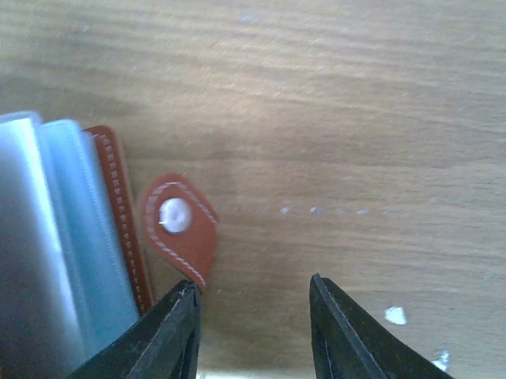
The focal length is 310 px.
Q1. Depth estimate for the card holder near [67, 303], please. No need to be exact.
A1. About 8 cm.

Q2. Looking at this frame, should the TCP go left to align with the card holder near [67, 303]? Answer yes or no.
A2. Yes.

